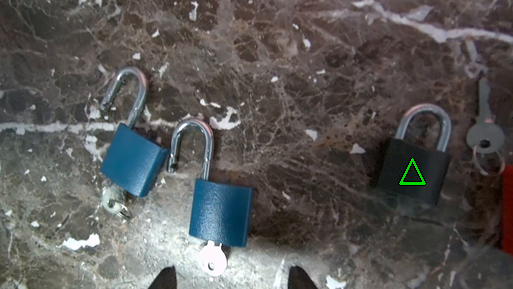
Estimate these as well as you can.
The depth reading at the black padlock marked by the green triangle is 12 centimeters.
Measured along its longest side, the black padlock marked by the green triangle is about 5 centimeters.
